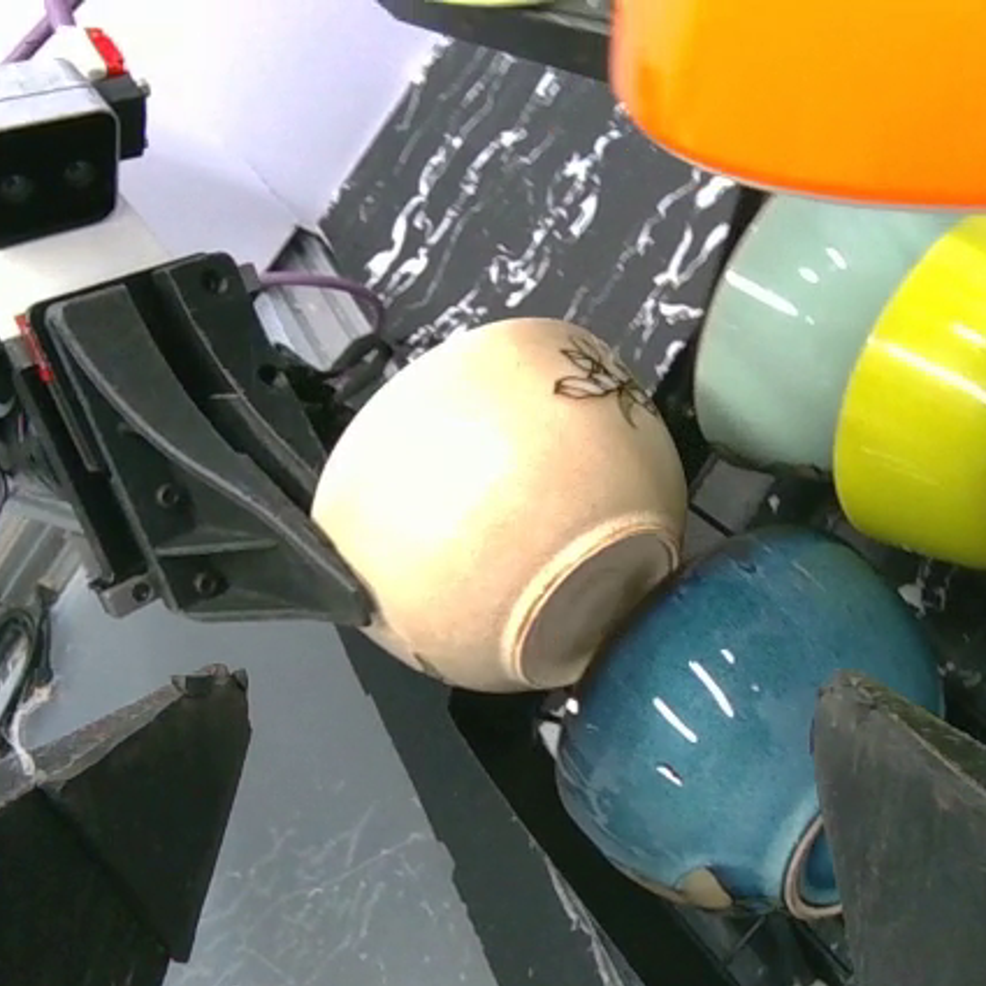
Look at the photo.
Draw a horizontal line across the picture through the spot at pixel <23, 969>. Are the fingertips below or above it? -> In the picture, the fingertips are above the spot at pixel <23, 969>.
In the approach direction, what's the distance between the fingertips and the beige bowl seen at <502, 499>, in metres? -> Roughly 0.096 m ahead of the tips.
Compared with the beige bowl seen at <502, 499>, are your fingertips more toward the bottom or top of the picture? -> The fingertips are nearer the bottom of the picture than the beige bowl seen at <502, 499>.
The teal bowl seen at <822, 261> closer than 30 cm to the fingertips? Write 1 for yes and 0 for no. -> 1
